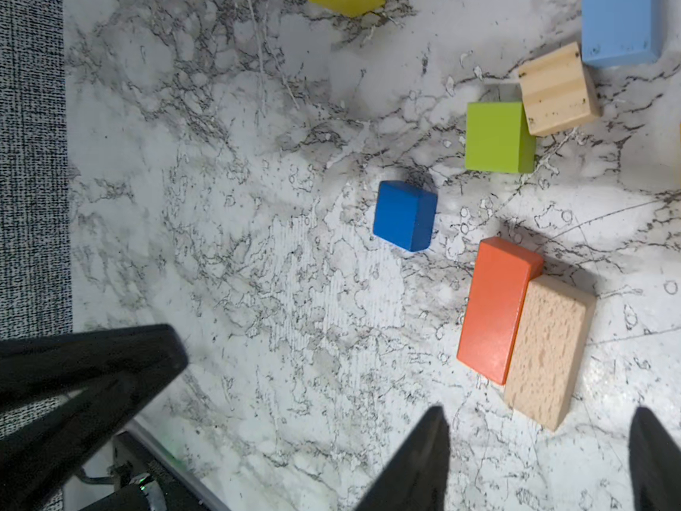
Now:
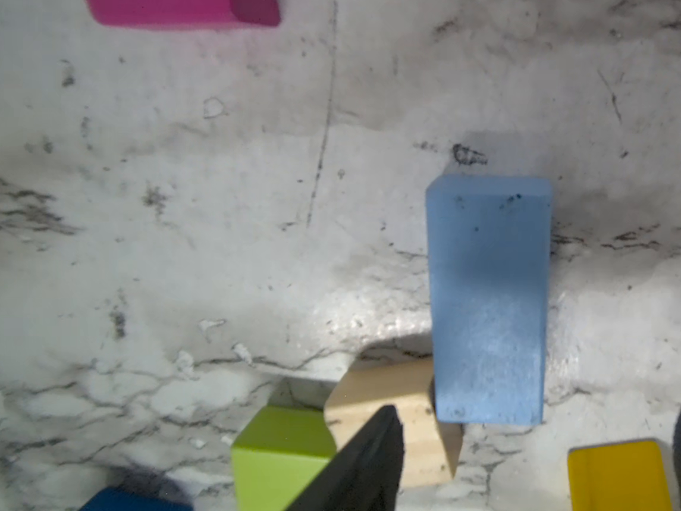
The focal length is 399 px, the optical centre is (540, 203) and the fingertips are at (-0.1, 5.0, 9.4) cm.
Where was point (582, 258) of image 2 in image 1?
out of view
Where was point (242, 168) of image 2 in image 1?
out of view
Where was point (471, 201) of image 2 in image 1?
out of view
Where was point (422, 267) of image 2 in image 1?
out of view
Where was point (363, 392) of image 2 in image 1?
[539, 59]
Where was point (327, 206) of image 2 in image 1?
out of view
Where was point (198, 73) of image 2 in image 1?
out of view
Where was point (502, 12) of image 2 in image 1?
out of view
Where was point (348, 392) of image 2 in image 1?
[531, 64]
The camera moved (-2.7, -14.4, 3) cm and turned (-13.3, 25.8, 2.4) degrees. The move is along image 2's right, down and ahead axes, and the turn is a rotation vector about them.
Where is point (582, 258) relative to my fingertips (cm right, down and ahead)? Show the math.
Match in image 1: out of view, so can't triangulate
Estimated depth ≈ 10.9 cm
Right of the camera = (x - centre x) · depth / focal length = (582 - 540) · 10.9 / 399 = 1.1 cm
Down from the camera = (y - centre y) · depth / focal length = (258 - 203) · 10.9 / 399 = 1.5 cm
From the fingertips = (right, down, depth) - fingertips = (1.1, 1.5, 10.9) - (-0.1, 5.0, 9.4) = (1.2, -3.5, 1.5) cm
Would the fingertips close on that exact spot? no
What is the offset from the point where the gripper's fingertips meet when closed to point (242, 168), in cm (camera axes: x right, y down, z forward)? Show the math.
Match in image 1: out of view, so can't triangulate
Estimated depth ≈ 10.4 cm
Right of the camera = (x - centre x) · depth / focal length = (242 - 540) · 10.4 / 399 = -7.8 cm
Down from the camera = (y - centre y) · depth / focal length = (168 - 203) · 10.4 / 399 = -0.9 cm
From the fingertips = (right, down, depth) - fingertips = (-7.8, -0.9, 10.4) - (-0.1, 5.0, 9.4) = (-7.7, -5.9, 1.0) cm
Would the fingertips close on that exact spot? no
